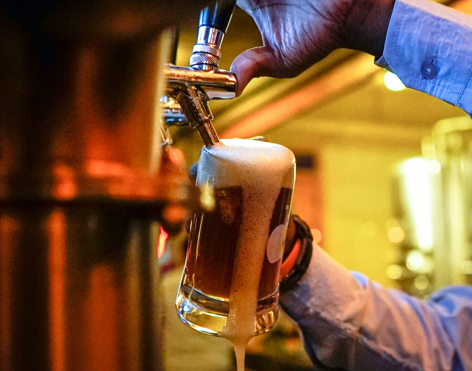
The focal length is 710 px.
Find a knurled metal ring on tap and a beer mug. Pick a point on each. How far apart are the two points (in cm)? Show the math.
Knurled metal ring on tap: pixel (204, 59), depth ≈ 53.5 cm
Beer mug: pixel (238, 238), depth ≈ 57.0 cm
Gap across the image ≈ 14.0 cm
Depth gap = 57.0 - 53.5 = 3.5 cm
Straight-line distance = sqrt(gap across the image^2 + depth gap^2) = sqrt(14.0^2 + 3.5^2) = 14.4 cm
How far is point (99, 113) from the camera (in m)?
0.423
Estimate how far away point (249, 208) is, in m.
0.569
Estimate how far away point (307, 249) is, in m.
0.802
